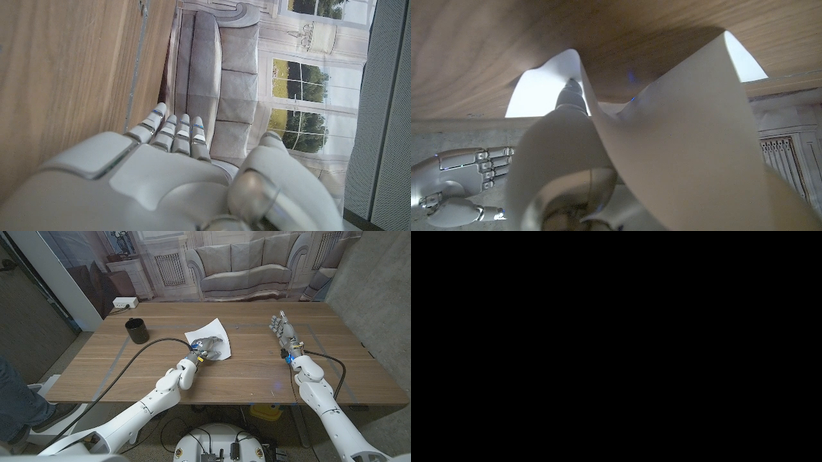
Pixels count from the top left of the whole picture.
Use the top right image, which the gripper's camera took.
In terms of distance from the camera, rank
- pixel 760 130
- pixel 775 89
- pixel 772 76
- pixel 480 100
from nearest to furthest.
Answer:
pixel 480 100, pixel 772 76, pixel 775 89, pixel 760 130

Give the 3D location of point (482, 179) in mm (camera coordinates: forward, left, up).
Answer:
(292, 268, -112)

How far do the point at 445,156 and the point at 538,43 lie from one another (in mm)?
332

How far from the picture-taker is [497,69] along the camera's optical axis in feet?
0.360

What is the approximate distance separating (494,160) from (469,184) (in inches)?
2.14

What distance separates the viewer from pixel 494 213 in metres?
0.313

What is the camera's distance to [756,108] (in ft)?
1.449

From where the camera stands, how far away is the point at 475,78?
11.9 cm

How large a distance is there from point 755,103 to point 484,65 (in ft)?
2.069

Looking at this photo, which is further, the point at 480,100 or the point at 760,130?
the point at 760,130

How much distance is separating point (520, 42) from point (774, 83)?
1.324 feet

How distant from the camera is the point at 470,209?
0.273m

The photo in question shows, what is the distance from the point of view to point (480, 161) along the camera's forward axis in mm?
292

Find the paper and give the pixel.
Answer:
[680, 141]

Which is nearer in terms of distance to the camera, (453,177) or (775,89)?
(453,177)

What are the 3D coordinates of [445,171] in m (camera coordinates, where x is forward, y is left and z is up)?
(0.255, 0.302, -0.086)

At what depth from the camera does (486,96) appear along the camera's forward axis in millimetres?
167

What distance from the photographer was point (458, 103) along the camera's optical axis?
0.183 metres
